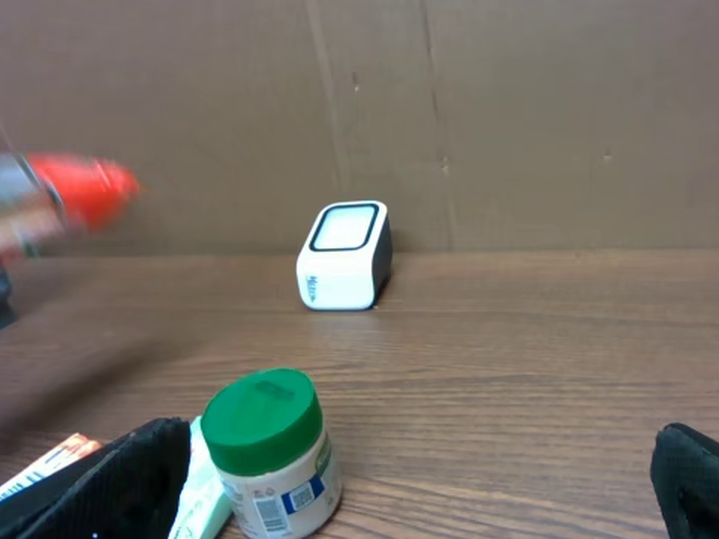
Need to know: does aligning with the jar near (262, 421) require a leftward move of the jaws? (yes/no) Yes.
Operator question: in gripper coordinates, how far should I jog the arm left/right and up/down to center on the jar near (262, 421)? Left: 89 mm / down: 117 mm.
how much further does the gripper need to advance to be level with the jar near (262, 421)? 135 mm.
